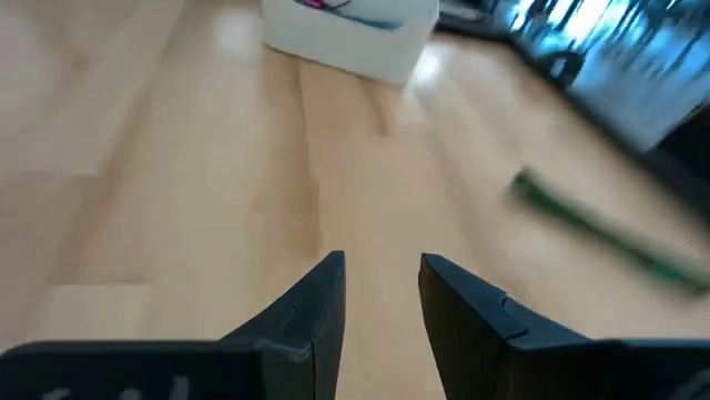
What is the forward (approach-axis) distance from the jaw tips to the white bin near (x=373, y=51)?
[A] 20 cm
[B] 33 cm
[B] 33 cm
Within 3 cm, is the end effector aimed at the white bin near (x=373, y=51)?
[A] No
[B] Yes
[A] No
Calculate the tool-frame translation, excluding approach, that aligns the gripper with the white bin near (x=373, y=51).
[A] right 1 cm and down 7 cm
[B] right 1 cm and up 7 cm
[B] right 1 cm and up 7 cm
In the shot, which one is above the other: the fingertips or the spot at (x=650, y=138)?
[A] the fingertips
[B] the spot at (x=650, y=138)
[B] the spot at (x=650, y=138)
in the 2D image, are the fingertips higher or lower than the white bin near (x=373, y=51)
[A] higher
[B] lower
[B] lower
